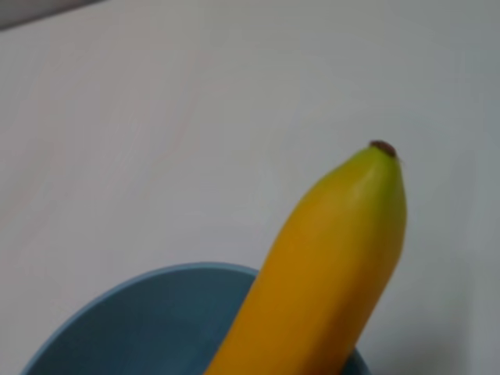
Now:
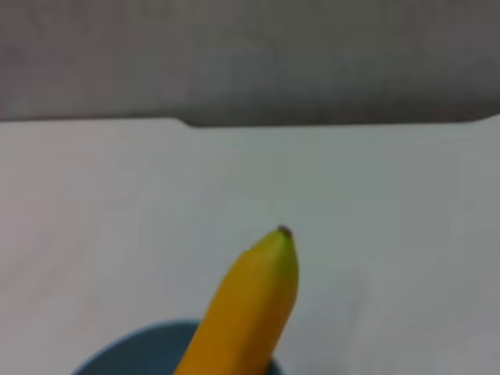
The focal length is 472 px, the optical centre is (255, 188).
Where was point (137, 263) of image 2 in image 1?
[128, 168]
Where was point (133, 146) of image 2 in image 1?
[100, 41]
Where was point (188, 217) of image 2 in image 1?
[169, 108]
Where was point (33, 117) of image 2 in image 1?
out of view
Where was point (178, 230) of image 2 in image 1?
[161, 125]
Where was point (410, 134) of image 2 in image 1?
out of view
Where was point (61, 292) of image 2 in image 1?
[61, 211]
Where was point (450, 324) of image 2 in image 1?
[460, 166]
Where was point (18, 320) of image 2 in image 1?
[28, 247]
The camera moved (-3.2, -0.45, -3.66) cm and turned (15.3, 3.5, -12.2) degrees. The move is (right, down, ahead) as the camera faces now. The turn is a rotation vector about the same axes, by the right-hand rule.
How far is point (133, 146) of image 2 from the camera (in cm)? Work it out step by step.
In image 1: (100, 41)
Lens distortion: small
Without the rotation = (100, 41) rotated by (-15.3, -3.5, 12.2) degrees = (97, 138)
Shift in x = 97 - 133 = -36 px
Pixels from centre = 97 - 255 = -158 px
Depth = (focal length · move right - pixels from centre · move ahead) / shift = (472 · (-3.2) - (-158) · (-3.66)) / (-36) = (-1510.4 - 578.28) / (-36) = -2088.68 / (-36) = 58.0 cm
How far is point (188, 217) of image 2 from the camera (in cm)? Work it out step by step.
In image 1: (169, 108)
Lens distortion: small
Without the rotation = (169, 108) rotated by (-15.3, -3.5, 12.2) degrees = (146, 214)
Shift in x = 146 - 188 = -42 px
Pixels from centre = 146 - 255 = -109 px
Depth = (focal length · move right - pixels from centre · move ahead) / shift = (472 · (-3.2) - (-109) · (-3.66)) / (-42) = (-1510.4 - 398.94) / (-42) = -1909.34 / (-42) = 45.5 cm
